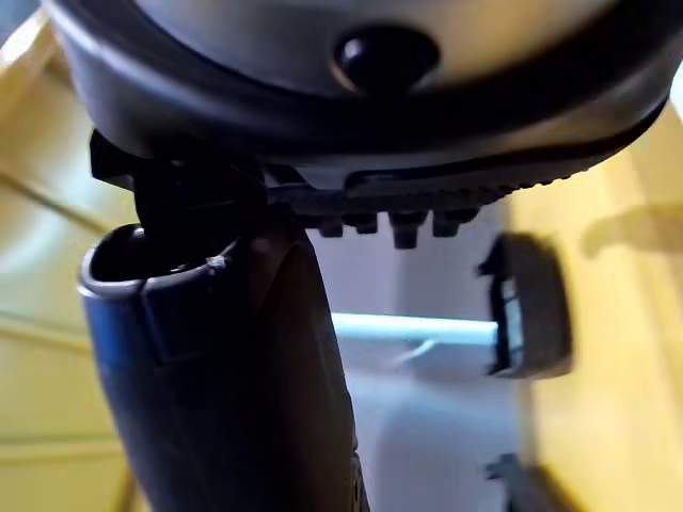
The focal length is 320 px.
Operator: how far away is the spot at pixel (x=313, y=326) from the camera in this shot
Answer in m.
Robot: 0.064 m
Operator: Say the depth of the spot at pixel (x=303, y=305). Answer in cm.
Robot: 6.2 cm
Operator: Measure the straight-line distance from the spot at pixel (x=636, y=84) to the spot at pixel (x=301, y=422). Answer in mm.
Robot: 79 mm
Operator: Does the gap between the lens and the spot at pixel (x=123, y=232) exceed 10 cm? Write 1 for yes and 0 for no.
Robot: 0
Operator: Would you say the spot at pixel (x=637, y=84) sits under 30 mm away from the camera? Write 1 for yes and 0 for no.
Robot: 0
